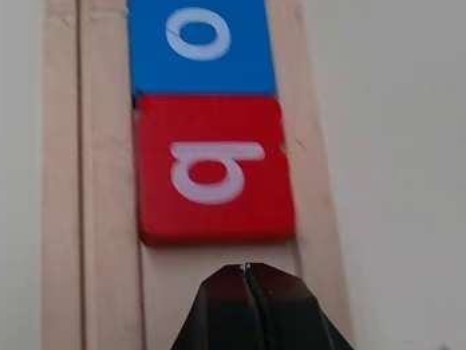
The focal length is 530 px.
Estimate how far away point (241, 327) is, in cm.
7.3
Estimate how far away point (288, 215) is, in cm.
10.8
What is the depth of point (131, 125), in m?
0.113
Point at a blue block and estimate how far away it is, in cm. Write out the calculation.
Location: (197, 28)
Endpoints: (130, 34), (268, 34)
Apparent size = 268 - 130 = 138 px
Real size ≈ 3.1 cm
Depth = focal length * real size / apparent size = 530 * 3.1 / 138 = 11.9 cm
